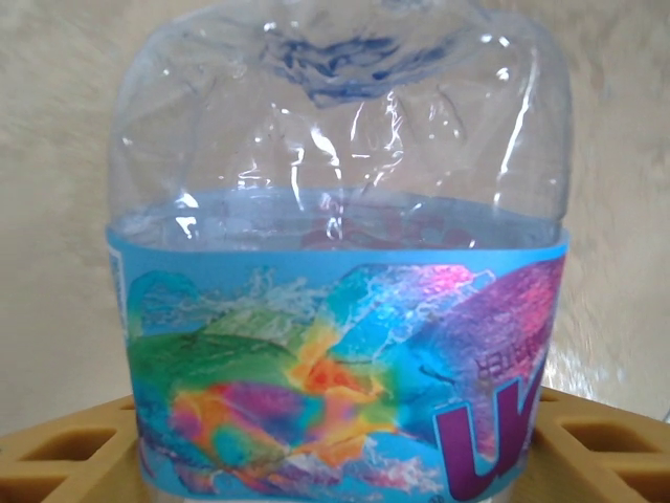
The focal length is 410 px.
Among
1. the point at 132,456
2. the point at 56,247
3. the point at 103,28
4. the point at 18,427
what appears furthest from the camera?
the point at 103,28

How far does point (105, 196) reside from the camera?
336 millimetres

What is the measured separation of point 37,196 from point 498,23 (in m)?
0.450

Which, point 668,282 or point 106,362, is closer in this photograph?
point 106,362

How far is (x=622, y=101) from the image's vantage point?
380 millimetres

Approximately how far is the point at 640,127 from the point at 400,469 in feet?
1.459

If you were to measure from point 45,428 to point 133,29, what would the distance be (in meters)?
0.416

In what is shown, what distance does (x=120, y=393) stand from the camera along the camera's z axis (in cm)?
29.5

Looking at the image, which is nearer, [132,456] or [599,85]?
[132,456]

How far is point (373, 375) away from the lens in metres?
0.056

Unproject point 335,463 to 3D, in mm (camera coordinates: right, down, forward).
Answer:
(1, 30, 56)

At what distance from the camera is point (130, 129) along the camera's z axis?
35.2cm

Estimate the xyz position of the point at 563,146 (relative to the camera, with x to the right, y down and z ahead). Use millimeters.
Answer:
(212, -93, 368)

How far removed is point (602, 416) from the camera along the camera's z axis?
0.070 m

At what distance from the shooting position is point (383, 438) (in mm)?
55

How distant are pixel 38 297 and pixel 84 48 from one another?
0.232 m

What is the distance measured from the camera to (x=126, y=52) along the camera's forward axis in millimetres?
376
